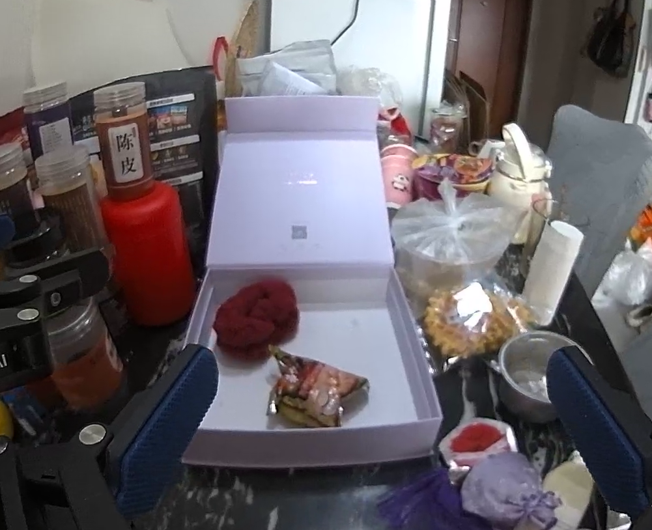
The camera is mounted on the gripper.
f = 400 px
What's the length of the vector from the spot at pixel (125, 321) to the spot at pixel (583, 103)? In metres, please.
2.875

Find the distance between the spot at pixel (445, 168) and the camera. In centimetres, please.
61.7

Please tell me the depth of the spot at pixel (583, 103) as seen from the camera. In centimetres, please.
216.3

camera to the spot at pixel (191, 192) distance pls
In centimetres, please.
50.1

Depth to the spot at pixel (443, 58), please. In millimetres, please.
975

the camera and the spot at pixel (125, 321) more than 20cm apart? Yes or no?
yes

